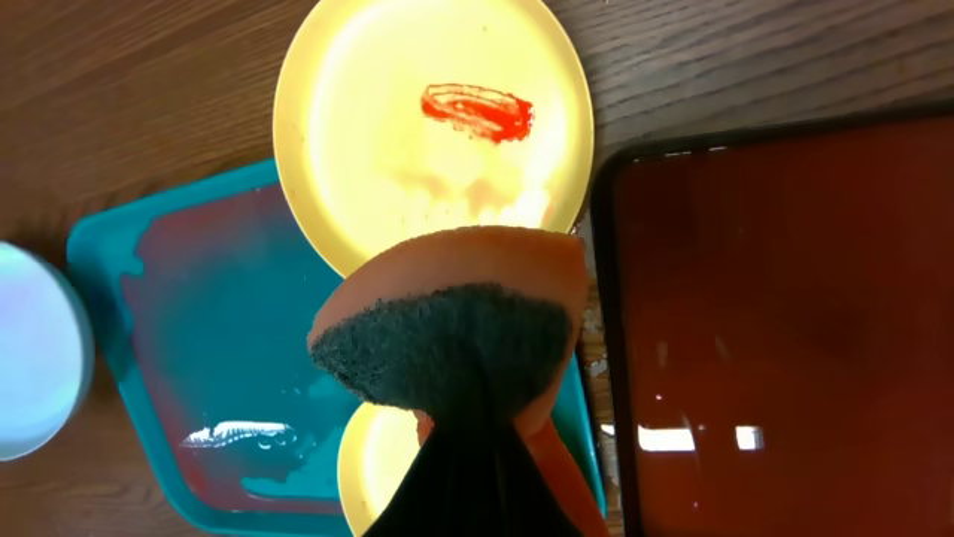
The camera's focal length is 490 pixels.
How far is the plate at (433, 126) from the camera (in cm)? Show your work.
Real size ≈ 18.4 cm
Opposite edges: (274, 150), (587, 87)
Size in pixels = √((587 − 274)² + (150 − 87)²) = 319 px
Distance = focal length × real size ÷ size in pixels = 490 × 18.4 ÷ 319 = 28.3 cm
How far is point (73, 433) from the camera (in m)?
0.502
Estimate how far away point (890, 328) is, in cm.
23.8
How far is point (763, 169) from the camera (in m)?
0.238
